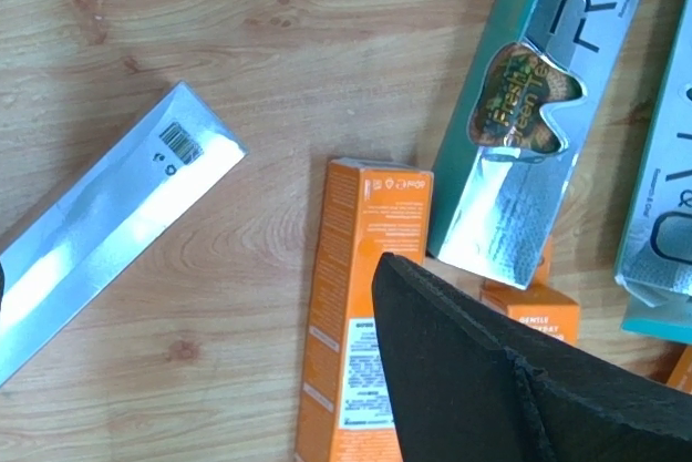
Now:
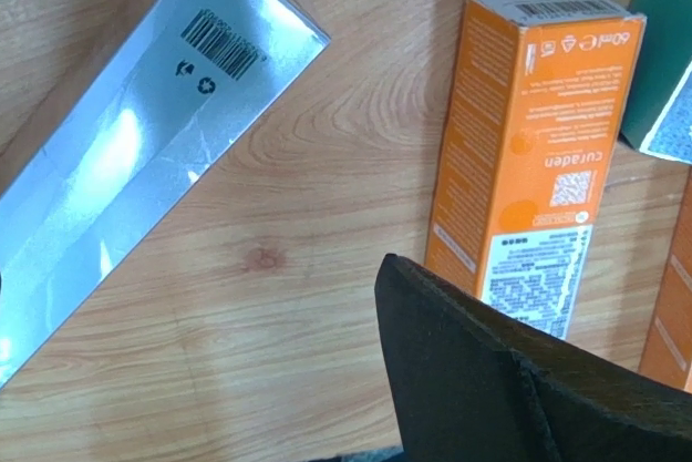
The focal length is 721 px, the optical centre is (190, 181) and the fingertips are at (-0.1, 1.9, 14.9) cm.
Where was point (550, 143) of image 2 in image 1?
[383, 251]
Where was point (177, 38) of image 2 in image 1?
[156, 138]
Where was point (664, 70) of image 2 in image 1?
[447, 207]
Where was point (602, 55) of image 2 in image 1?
[410, 194]
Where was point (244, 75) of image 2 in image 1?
[194, 165]
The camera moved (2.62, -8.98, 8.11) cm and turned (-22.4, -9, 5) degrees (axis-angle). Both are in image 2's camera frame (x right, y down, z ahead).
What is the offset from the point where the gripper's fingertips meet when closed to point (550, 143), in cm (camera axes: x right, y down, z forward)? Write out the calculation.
Match in image 1: (383, 251)
Lens distortion: small
Without the rotation = (383, 251) rotated by (22.4, 9, -5) degrees = (517, -67)
Shift in y = -67 - 143 = -210 px
Pixels from centre = -67 - 181 = -248 px
Depth = (focal length * move down - pixels from centre * move ahead) / shift = (721 * (-8.98) - (-248) * 8.11) / (-210) = (-6474.58 - (-2011.28)) / (-210) = -4463.3 / (-210) = 21.3 cm
Right of the camera = (x - centre x) * depth / focal length = (550 - 190) * 21.3 / 721 = 10.6 cm
Down from the camera = (y - centre y) * depth / focal length = (143 - 181) * 21.3 / 721 = -1.1 cm
From the fingertips = (right, down, depth) - fingertips = (10.6, -1.1, 21.3) - (-0.1, 1.9, 14.9) = (10.7, -3.0, 6.4) cm
Is that point where the fingertips would close? no
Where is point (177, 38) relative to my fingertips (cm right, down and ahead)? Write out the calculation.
Match in image 1: (156, 138)
Lens distortion: small
Without the rotation = (156, 138) rotated by (22.4, 9, -5) degrees = (256, -171)
Shift in y = -171 - 38 = -209 px
Pixels from centre = -171 - 181 = -352 px
Depth = (focal length * move down - pixels from centre * move ahead) / shift = (721 * (-8.98) - (-352) * 8.11) / (-209) = (-6474.58 - (-2854.72)) / (-209) = -3619.86 / (-209) = 17.3 cm
Right of the camera = (x - centre x) * depth / focal length = (177 - 190) * 17.3 / 721 = -0.3 cm
Down from the camera = (y - centre y) * depth / focal length = (38 - 181) * 17.3 / 721 = -3.4 cm
From the fingertips = (right, down, depth) - fingertips = (-0.3, -3.4, 17.3) - (-0.1, 1.9, 14.9) = (-0.2, -5.3, 2.4) cm
Is that point where the fingertips would close? no
